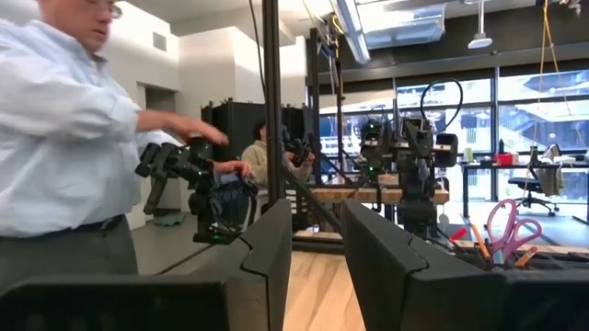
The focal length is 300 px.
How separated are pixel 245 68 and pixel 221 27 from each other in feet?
2.241

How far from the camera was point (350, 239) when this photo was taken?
9.3cm

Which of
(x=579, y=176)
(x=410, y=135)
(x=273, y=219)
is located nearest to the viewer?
(x=273, y=219)

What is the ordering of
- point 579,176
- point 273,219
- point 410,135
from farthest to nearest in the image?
point 579,176 → point 410,135 → point 273,219

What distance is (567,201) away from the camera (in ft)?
12.551

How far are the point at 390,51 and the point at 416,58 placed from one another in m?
0.395

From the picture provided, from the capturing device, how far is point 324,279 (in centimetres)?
63.6

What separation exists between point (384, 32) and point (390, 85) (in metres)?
0.855

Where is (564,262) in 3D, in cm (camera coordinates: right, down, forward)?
(58.4, 21.2, 63.8)

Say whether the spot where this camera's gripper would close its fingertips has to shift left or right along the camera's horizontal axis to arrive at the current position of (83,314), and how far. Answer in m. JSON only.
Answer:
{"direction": "left", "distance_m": 0.036}

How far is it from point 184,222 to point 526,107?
203.91 inches

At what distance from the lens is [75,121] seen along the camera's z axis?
1.881 feet

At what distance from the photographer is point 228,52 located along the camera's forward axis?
4.479 m

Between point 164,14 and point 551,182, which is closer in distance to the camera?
point 551,182

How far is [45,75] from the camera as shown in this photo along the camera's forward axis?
0.547 meters

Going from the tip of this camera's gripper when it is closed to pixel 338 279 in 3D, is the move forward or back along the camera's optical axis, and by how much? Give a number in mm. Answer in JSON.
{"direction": "forward", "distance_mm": 525}

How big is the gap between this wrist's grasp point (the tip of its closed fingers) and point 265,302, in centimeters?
5.5

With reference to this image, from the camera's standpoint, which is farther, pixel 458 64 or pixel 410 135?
pixel 458 64

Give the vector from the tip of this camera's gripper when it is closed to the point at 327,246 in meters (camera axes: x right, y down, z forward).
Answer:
(0.080, 0.203, 0.690)

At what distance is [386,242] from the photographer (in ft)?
0.235

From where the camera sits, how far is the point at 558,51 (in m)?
3.830

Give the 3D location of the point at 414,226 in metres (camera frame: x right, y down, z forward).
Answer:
(0.295, 0.152, 0.726)

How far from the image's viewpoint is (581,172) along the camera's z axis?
373.7cm

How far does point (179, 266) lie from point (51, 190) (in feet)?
8.321

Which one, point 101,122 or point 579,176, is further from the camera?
point 579,176

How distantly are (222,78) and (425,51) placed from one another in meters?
3.046

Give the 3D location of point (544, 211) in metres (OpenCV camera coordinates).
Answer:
(3.354, 0.642, 3.955)
